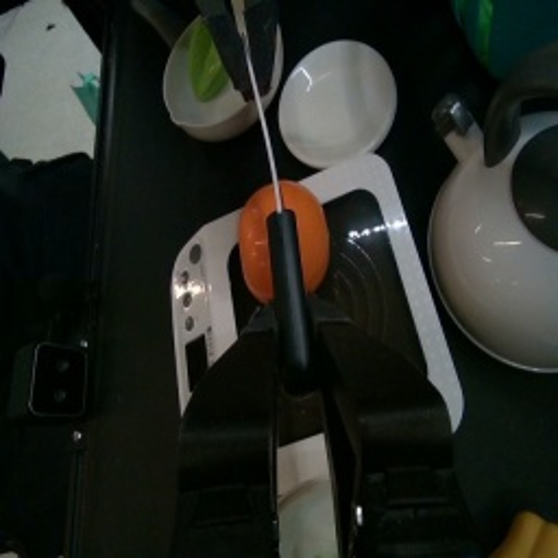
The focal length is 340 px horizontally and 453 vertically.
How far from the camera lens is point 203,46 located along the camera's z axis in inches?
13.09

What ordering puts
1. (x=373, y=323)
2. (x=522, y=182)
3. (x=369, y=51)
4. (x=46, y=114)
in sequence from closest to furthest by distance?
1. (x=522, y=182)
2. (x=373, y=323)
3. (x=369, y=51)
4. (x=46, y=114)

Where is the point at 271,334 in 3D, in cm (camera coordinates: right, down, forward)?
(-0.2, 1.3, 11.1)

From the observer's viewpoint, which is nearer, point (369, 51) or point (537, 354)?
point (537, 354)

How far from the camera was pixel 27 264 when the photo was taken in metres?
0.508

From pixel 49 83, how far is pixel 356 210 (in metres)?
2.010

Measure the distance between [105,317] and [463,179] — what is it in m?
0.304

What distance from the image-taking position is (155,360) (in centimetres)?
29.1

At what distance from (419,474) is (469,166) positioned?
0.175 meters

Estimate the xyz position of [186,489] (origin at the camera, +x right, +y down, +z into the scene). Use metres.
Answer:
(-0.019, 0.033, 0.071)

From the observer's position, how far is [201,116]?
1.113 feet

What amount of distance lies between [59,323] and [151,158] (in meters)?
0.150

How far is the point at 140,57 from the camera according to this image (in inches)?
16.06

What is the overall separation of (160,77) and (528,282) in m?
0.381

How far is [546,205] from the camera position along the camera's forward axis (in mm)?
172

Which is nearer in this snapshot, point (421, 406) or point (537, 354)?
point (421, 406)

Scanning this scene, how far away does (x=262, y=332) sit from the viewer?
0.112 meters

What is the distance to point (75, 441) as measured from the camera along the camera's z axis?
0.964 ft

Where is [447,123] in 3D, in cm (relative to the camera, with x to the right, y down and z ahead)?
(10.1, -7.0, 20.2)

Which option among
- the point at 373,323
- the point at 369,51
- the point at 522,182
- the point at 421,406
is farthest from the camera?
the point at 369,51

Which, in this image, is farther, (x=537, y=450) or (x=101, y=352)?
(x=101, y=352)

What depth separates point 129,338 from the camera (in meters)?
0.304

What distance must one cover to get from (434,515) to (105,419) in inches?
11.42
